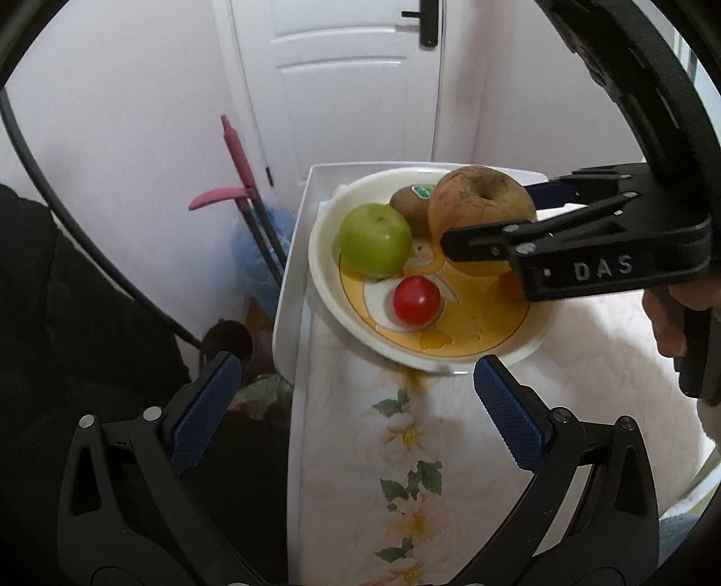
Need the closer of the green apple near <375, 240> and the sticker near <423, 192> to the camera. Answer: The green apple is the nearer one.
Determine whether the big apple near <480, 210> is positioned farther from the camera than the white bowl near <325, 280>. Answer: Nope.
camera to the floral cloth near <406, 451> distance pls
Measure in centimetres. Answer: Roughly 13.9 centimetres.
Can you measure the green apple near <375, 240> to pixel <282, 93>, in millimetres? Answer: That's roughly 1030 millimetres.
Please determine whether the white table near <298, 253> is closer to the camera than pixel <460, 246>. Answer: Nope.
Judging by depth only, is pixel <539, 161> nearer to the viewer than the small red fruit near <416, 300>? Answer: Nope.
